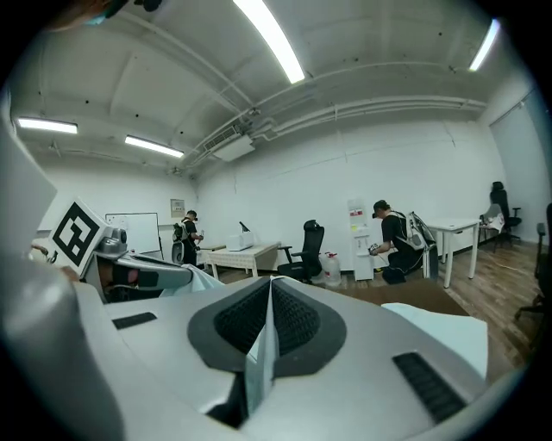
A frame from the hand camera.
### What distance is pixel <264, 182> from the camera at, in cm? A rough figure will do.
278cm.

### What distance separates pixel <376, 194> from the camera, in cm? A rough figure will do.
182cm.

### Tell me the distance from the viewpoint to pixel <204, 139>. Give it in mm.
2130mm.

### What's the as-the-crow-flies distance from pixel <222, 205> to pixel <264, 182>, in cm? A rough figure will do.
140cm.

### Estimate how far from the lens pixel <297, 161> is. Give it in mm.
2454mm.

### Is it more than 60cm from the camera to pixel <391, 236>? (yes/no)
Yes.

